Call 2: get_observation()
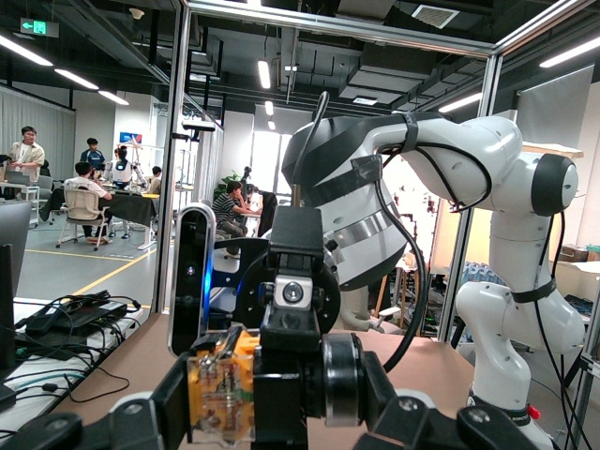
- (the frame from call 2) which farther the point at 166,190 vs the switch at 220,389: the point at 166,190
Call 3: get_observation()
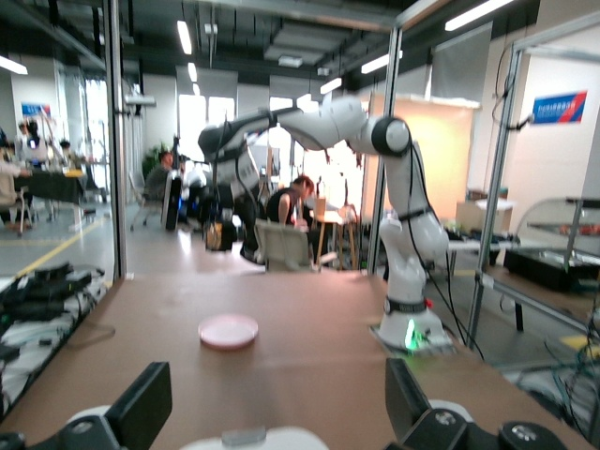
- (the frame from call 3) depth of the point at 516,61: 1.874 metres
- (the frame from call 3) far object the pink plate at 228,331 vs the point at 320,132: the pink plate at 228,331
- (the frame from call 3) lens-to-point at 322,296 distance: 1.529 metres
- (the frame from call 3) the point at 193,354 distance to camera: 1.029 metres
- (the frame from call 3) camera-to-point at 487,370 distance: 1.025 metres
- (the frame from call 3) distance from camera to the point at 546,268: 1.825 metres
